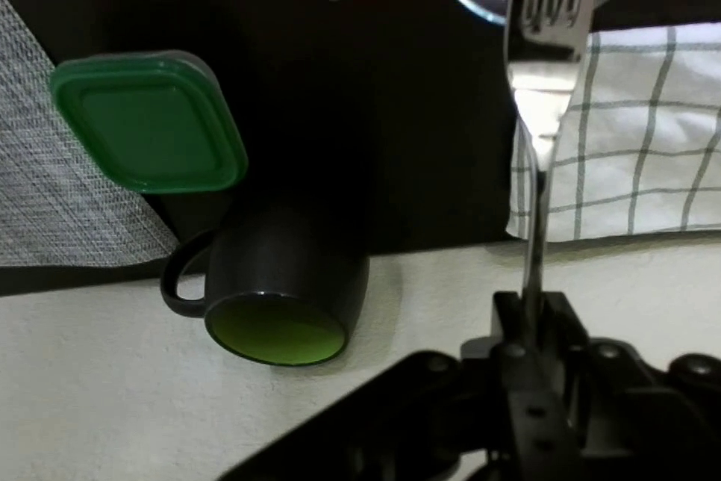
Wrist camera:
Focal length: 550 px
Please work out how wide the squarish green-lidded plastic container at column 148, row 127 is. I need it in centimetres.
roughly 9.0 centimetres

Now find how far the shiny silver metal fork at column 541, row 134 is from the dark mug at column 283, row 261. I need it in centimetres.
Roughly 20.0 centimetres.

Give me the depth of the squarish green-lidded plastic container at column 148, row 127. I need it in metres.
The camera is 0.307 metres from the squarish green-lidded plastic container at column 148, row 127.

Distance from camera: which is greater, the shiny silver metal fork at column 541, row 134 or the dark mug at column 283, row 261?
That's the dark mug.

